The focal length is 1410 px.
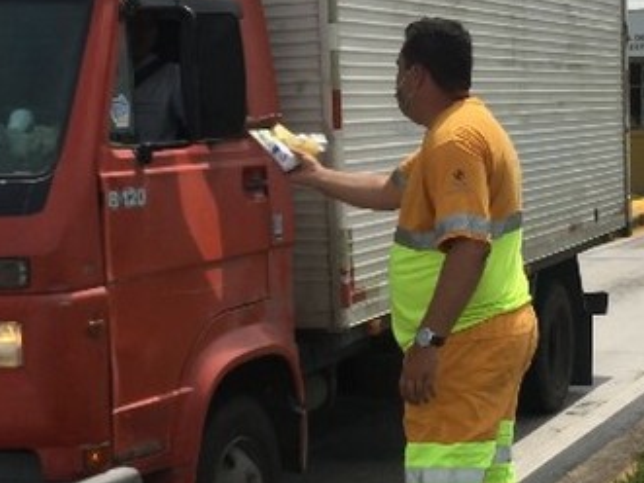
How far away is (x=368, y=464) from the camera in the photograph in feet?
23.4

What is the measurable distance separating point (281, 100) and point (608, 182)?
433 centimetres

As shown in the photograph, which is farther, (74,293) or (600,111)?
(600,111)

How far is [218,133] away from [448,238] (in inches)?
42.2

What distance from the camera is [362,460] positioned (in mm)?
7190

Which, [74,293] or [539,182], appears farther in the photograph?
[539,182]

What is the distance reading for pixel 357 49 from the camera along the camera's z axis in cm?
548

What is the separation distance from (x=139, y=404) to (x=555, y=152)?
14.3 ft

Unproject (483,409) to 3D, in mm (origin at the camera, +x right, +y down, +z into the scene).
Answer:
(455, 473, 3962)

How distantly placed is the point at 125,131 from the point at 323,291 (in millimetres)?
1368

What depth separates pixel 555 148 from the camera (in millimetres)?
8030

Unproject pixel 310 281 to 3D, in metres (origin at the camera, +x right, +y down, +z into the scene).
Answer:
(-0.04, 0.15, 5.40)

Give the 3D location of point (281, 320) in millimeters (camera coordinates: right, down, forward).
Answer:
(-145, 282, 5083)

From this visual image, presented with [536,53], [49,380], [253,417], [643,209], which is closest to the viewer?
[49,380]

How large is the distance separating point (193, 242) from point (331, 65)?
1082mm

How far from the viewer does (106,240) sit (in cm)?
407

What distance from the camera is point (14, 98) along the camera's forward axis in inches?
165

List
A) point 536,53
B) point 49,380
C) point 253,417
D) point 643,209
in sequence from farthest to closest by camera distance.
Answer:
point 643,209 > point 536,53 > point 253,417 > point 49,380

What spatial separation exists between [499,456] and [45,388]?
1338 millimetres

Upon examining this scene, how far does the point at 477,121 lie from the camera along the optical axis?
13.0 feet

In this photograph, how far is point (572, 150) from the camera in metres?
8.39

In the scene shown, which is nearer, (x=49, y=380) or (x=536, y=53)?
(x=49, y=380)

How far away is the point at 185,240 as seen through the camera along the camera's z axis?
14.7ft
